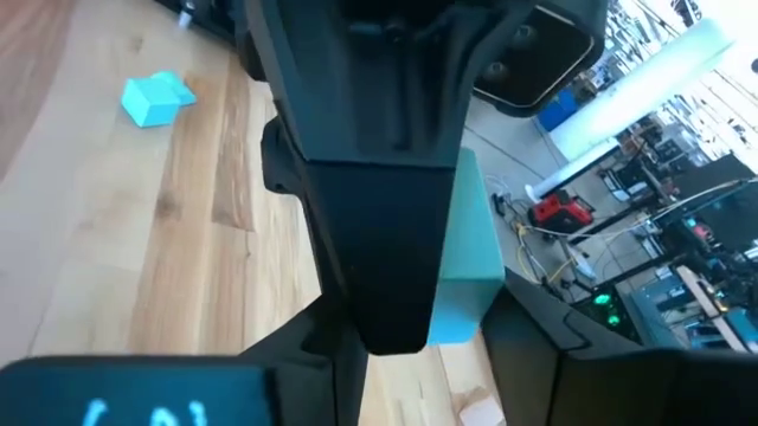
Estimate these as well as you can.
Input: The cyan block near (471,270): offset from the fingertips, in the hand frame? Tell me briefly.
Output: The cyan block near (471,270) is 0.8 cm to the right, 1.7 cm up and 2.4 cm back.
